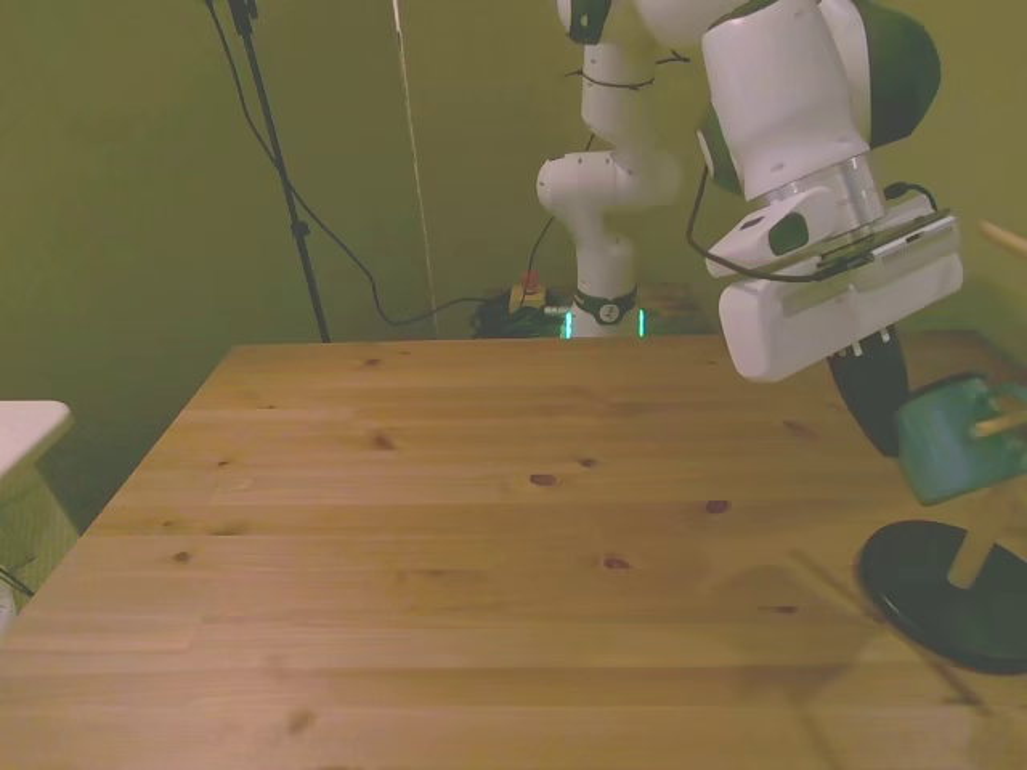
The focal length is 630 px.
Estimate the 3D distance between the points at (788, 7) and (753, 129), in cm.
7.6
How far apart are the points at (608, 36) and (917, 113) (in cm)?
44.0
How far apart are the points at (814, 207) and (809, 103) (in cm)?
6.8
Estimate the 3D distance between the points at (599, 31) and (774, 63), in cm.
44.5
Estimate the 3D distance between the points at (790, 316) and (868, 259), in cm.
8.3
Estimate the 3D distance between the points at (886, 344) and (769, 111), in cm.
19.2
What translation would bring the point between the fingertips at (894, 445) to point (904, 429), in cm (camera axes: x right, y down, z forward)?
0.1, -1.3, -1.1
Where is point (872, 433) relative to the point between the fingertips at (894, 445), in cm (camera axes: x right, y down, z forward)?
-1.8, -0.9, -0.1
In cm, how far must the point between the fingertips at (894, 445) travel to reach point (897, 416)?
2.5
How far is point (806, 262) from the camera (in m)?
0.429
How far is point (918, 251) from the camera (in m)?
0.468
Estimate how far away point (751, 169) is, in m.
0.453
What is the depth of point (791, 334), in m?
0.438
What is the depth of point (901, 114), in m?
0.482
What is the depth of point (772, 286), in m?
0.429
